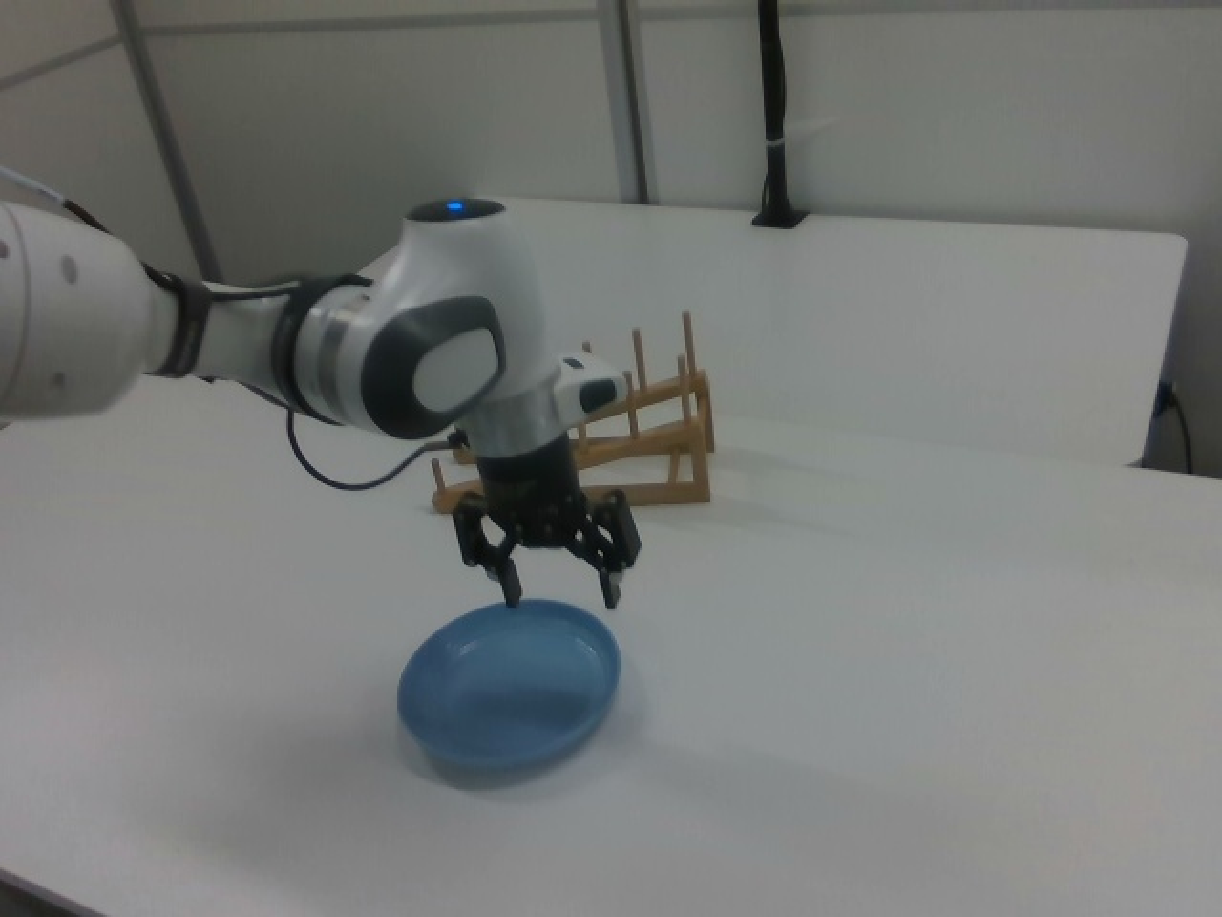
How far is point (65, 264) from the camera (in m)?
0.558
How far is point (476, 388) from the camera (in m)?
0.766
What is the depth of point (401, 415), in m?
0.740
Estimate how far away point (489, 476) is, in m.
0.868
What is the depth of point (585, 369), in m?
0.865
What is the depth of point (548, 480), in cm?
86.9
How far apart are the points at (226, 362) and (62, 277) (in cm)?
21.4
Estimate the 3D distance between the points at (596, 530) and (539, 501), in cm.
7.7
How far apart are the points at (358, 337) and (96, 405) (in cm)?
17.7
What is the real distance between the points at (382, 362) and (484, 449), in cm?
14.2
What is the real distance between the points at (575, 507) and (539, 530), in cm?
4.0
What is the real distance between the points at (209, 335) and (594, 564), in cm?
34.1
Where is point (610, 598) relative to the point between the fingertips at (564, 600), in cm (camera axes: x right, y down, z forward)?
3.8, -0.5, -3.0
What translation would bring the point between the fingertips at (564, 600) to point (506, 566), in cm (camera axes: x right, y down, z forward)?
-4.7, -2.9, -0.4
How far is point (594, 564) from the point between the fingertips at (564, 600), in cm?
6.5
